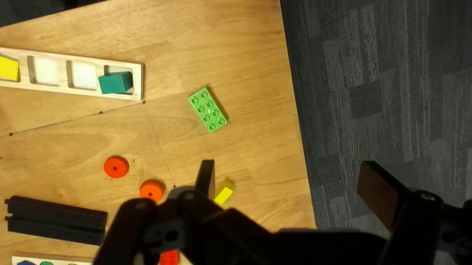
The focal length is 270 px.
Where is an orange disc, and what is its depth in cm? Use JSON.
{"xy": [151, 188], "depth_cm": 44.2}
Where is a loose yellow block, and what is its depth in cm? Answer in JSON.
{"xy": [224, 192], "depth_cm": 44.5}
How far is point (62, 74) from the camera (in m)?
0.383
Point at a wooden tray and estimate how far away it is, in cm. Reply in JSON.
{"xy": [63, 75], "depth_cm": 38.3}
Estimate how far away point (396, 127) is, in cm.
133.1
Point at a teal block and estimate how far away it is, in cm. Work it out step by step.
Pixel: (114, 83)
Edge pixels: (99, 82), (132, 82)
Size in the image = 132 − 99 = 33 px
Real size ≈ 4.3 cm
Depth = focal length × real size / size in the image = 270 × 4.3 / 33 = 35.2 cm
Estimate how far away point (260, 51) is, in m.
0.396
